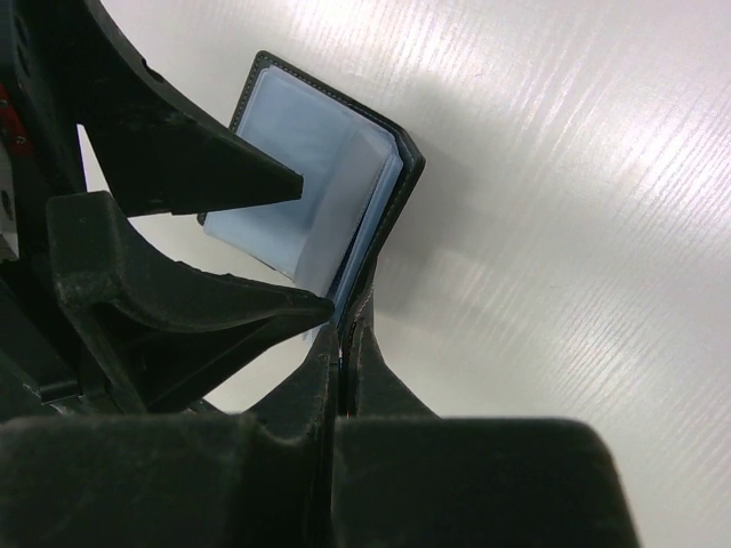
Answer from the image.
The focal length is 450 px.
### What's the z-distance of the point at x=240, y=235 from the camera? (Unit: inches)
10

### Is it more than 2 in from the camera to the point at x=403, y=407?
yes

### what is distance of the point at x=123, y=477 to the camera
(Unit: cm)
3

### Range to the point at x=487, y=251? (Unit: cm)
22

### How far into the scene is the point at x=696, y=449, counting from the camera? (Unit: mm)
209

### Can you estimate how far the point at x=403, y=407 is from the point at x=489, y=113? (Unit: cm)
16

